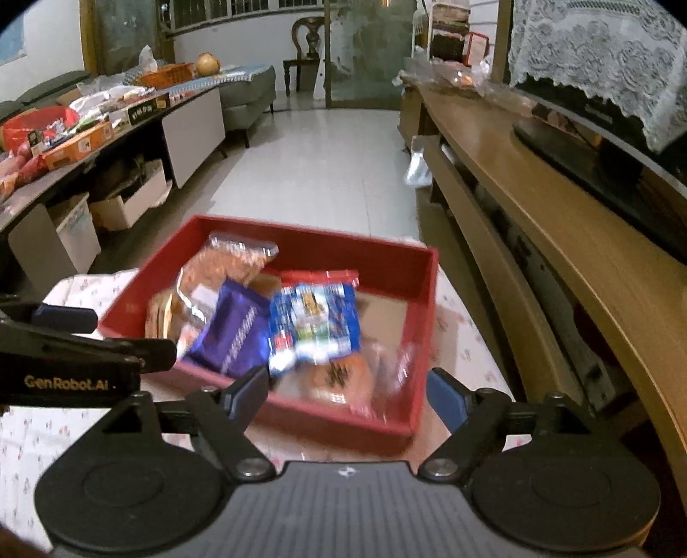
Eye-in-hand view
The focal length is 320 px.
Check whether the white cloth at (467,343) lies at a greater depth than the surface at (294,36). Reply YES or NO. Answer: NO.
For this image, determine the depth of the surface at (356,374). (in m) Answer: 0.234 m.
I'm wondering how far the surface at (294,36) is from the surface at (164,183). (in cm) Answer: 298.6 cm.
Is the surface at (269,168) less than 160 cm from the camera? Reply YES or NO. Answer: YES.
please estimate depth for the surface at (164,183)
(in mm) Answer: 877 mm.
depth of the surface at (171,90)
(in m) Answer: 1.144 m.
